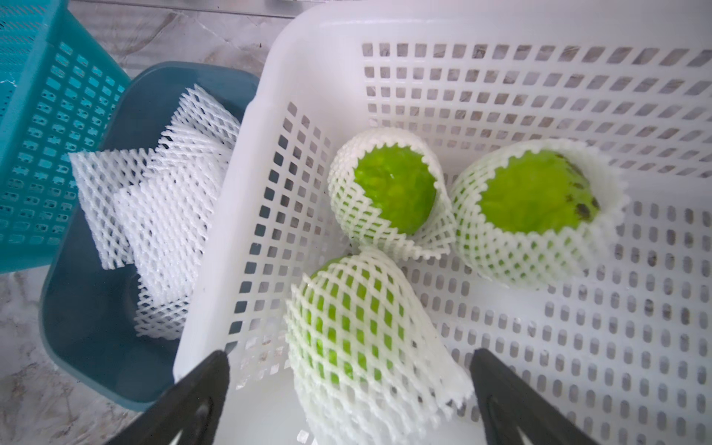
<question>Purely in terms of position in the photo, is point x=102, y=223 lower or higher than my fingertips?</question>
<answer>In the photo, point x=102, y=223 appears higher than the fingertips.</answer>
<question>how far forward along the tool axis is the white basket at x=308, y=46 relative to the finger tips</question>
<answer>About 0.108 m, forward only.</answer>
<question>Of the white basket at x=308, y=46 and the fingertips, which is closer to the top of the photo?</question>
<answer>The white basket at x=308, y=46 is closer to the top edge than the fingertips.</answer>
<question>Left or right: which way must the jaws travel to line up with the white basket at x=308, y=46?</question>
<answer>Left, no doubt.</answer>
